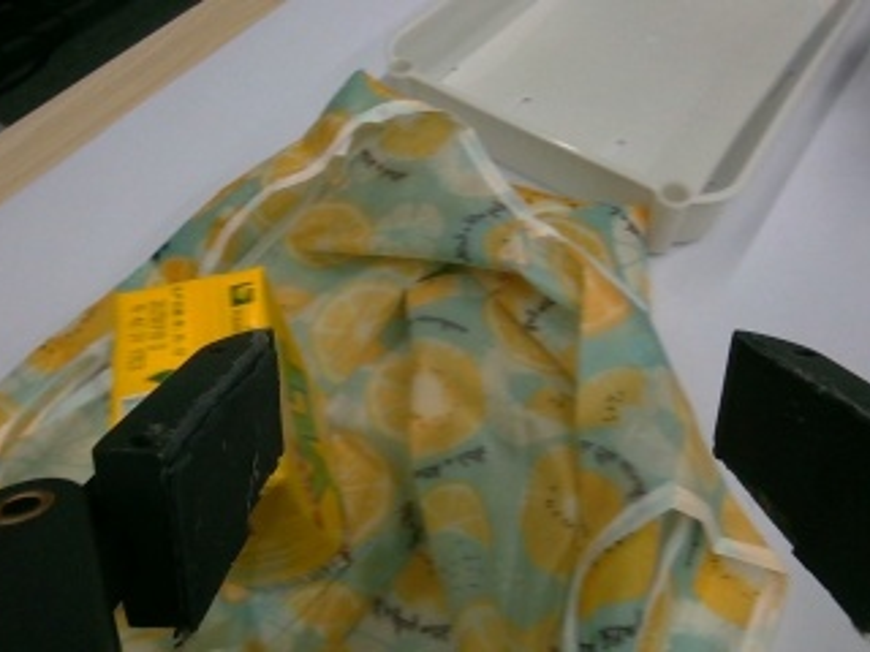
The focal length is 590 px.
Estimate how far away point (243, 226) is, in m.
0.25
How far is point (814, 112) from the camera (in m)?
0.35
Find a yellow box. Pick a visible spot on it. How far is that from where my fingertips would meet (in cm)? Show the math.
Where the fingertips would meet: at (499, 365), depth ≈ 11.4 cm
Yellow box: at (178, 332), depth ≈ 15.2 cm
Forward = object depth - fingertip depth = 15.2 - 11.4 = 3.8 cm
Right of the fingertips ≈ -8.0 cm
Down from the fingertips ≈ -0.6 cm
Straight-line distance = sqrt(forward^2 + right^2 + down^2) = sqrt(3.8^2 + (-8.0)^2 + (-0.6)^2) = 8.9 cm
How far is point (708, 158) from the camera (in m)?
0.33
